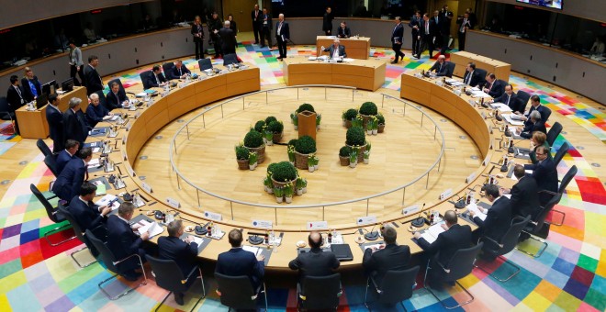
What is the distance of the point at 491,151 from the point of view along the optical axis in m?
10.5

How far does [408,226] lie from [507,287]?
1.93 metres

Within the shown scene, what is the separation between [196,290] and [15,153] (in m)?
8.04

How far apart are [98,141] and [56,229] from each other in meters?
2.37

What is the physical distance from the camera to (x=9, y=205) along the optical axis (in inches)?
412

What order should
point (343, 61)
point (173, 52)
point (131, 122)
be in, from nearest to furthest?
1. point (131, 122)
2. point (343, 61)
3. point (173, 52)

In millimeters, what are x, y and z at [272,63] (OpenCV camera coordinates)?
(-1316, -3947, 20500)

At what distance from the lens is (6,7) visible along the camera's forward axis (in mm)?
14203

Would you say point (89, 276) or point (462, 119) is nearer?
point (89, 276)

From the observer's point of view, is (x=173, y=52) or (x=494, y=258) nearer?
(x=494, y=258)

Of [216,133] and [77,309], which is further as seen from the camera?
[216,133]

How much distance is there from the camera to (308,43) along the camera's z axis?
2378 cm

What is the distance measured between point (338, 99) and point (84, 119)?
319 inches

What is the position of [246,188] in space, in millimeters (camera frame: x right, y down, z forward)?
(-1321, 762, 11211)

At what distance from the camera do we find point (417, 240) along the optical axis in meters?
7.54

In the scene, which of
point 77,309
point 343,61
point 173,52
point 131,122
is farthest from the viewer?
point 173,52

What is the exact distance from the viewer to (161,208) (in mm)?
8562

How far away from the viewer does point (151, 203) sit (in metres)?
8.73

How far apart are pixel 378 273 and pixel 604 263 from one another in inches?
178

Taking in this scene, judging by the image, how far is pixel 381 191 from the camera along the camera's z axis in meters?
11.0

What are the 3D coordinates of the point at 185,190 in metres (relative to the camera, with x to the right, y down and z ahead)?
(-2.76, 0.81, 11.21)

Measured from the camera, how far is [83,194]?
8.00 metres

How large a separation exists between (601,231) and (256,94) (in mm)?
10949
